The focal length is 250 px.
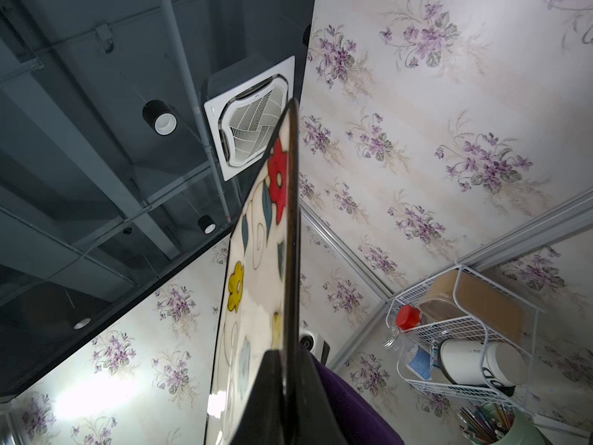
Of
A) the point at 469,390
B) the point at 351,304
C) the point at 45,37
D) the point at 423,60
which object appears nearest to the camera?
the point at 423,60

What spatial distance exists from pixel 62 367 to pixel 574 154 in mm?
1219

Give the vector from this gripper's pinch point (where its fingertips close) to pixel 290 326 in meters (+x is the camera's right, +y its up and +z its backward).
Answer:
(0.003, 0.017, 0.011)

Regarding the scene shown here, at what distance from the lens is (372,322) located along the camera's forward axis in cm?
84.1

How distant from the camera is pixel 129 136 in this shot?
229.1cm

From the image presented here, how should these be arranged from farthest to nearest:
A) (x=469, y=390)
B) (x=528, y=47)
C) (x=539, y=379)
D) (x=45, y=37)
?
(x=45, y=37) > (x=539, y=379) > (x=469, y=390) > (x=528, y=47)

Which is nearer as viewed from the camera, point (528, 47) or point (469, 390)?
point (528, 47)

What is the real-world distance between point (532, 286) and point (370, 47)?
0.539m

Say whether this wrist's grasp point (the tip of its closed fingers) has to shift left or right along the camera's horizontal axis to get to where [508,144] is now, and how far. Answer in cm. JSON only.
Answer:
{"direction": "right", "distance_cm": 34.1}

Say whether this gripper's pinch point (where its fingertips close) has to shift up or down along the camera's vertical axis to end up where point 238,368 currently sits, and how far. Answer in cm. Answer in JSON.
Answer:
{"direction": "down", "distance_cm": 2.9}

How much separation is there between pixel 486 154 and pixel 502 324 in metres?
0.292

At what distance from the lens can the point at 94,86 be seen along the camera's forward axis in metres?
1.861

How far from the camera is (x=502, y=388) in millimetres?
462

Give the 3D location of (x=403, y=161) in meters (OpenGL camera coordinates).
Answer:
(0.237, 0.129, -0.577)

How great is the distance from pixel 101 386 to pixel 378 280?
0.914m

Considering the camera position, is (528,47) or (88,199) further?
(88,199)

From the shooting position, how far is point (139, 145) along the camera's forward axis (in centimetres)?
241.1

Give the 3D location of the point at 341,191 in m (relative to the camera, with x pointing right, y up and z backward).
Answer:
(0.139, 0.092, -0.788)

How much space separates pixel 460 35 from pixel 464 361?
527mm

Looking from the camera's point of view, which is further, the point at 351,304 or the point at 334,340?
the point at 351,304

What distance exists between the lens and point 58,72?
65.57 inches

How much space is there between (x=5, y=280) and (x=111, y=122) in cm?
155.8

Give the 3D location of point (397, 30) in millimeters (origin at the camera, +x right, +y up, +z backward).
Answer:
(172, 310, -442)

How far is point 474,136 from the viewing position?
0.446 metres

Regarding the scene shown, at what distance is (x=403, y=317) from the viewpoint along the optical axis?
718 mm

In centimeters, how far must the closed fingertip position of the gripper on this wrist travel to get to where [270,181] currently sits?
7.9

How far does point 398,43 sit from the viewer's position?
1.480 ft
